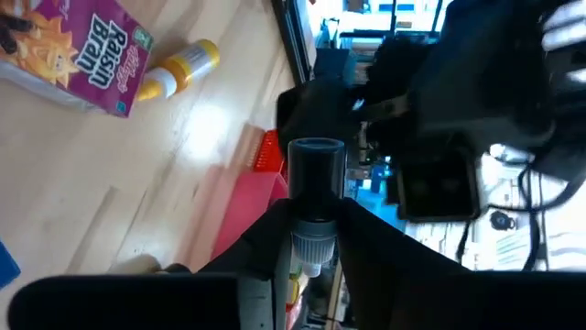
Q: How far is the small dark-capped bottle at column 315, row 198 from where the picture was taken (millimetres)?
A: 97 millimetres
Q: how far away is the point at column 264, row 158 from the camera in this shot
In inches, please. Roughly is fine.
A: 22 inches
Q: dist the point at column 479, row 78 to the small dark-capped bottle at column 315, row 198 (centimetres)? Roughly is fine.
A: 10 centimetres
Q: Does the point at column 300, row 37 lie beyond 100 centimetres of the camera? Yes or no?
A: no
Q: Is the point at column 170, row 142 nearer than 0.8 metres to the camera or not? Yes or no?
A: yes
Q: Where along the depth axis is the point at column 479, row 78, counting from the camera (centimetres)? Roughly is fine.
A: 13 centimetres
